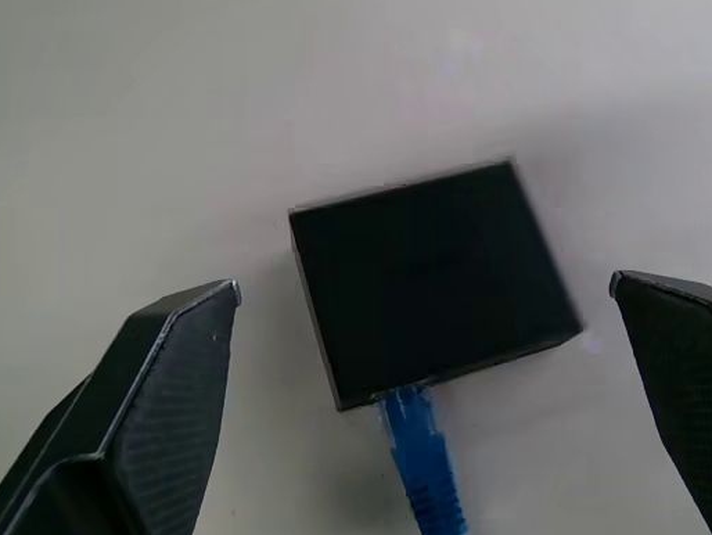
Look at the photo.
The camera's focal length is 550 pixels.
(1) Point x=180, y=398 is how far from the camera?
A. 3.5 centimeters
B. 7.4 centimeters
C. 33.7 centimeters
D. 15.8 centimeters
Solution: B. 7.4 centimeters
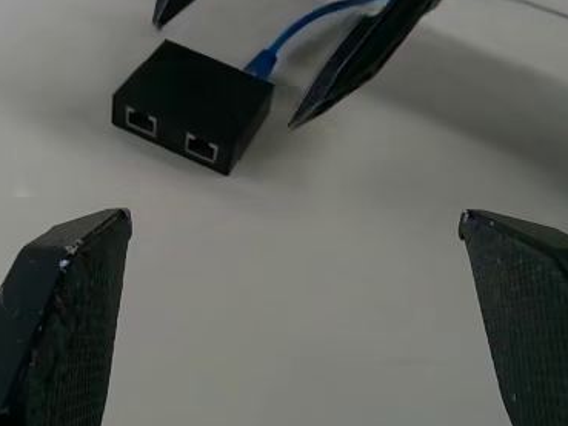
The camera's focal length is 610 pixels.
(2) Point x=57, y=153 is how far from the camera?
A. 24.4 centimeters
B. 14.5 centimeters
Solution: A. 24.4 centimeters
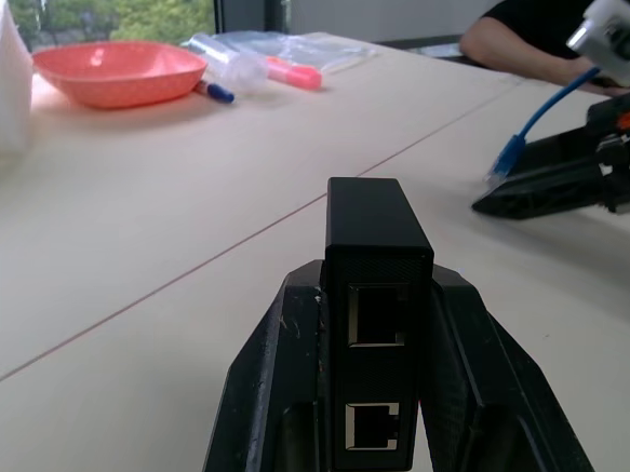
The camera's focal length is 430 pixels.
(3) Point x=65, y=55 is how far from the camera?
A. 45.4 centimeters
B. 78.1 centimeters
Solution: A. 45.4 centimeters
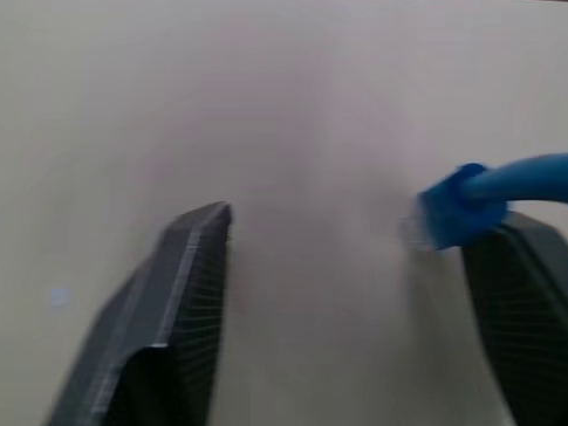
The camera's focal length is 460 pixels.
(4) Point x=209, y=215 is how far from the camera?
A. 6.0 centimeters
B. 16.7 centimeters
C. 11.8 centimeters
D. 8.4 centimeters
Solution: D. 8.4 centimeters
